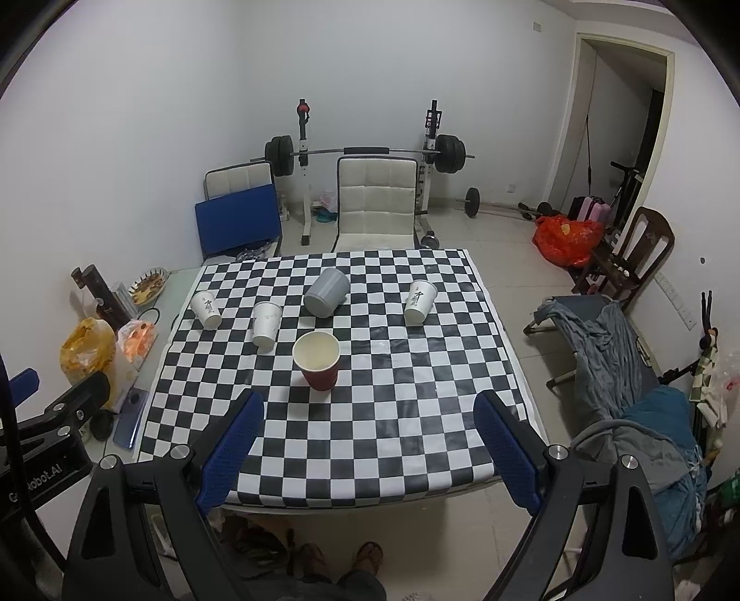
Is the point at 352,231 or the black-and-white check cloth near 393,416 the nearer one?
The black-and-white check cloth near 393,416.

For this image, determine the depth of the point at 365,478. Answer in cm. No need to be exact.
46 cm.

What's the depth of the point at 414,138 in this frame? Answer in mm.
2175 mm.

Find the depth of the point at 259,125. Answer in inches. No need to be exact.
74 in.

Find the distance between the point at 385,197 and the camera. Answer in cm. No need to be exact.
141 cm.

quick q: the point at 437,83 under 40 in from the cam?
No.

